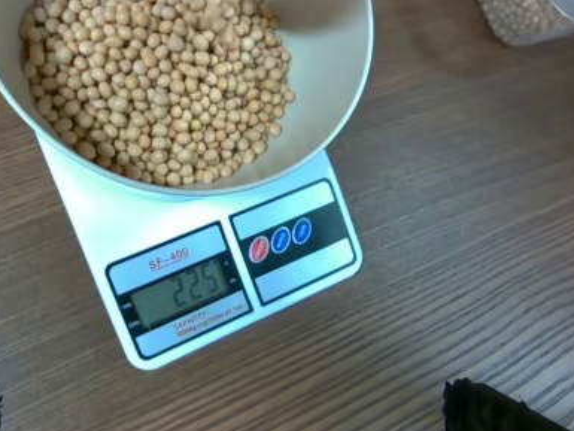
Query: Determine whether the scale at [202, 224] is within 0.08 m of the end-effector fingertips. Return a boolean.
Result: false
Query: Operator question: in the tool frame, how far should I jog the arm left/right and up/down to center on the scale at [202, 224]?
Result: 0.017 m to the left / 0.042 m down
